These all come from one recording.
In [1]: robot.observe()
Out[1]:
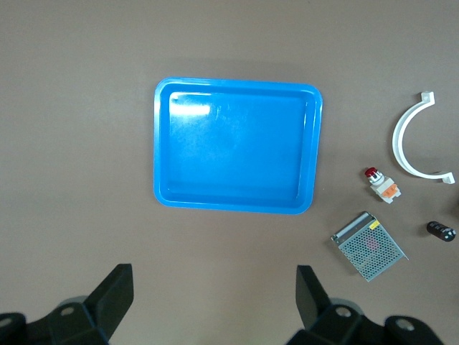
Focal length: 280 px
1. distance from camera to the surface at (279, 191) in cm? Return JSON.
{"estimate_cm": 60.7}
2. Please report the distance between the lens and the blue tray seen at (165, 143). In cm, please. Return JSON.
{"estimate_cm": 58.5}
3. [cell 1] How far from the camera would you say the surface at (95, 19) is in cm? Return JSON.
{"estimate_cm": 55.6}
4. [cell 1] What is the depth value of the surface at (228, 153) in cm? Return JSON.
{"estimate_cm": 59.5}
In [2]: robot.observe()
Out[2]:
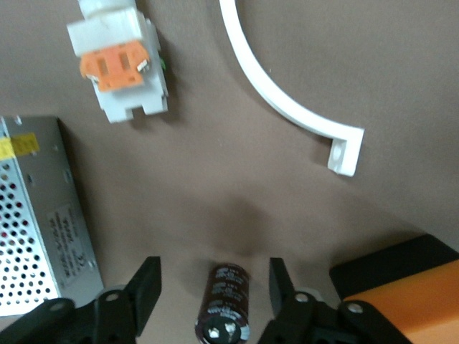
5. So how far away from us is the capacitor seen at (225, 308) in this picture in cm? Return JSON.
{"estimate_cm": 14.4}
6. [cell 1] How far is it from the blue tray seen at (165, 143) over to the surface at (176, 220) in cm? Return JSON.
{"estimate_cm": 17.1}
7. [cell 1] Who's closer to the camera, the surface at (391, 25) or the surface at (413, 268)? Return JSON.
{"estimate": "surface at (391, 25)"}
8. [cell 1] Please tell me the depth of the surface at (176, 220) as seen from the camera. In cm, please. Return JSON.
{"estimate_cm": 62.4}
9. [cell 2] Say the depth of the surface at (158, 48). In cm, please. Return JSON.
{"estimate_cm": 15.4}
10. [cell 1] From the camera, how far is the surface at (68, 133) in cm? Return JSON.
{"estimate_cm": 59.6}
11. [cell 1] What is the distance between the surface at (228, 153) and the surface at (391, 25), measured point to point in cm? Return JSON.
{"estimate_cm": 41.1}
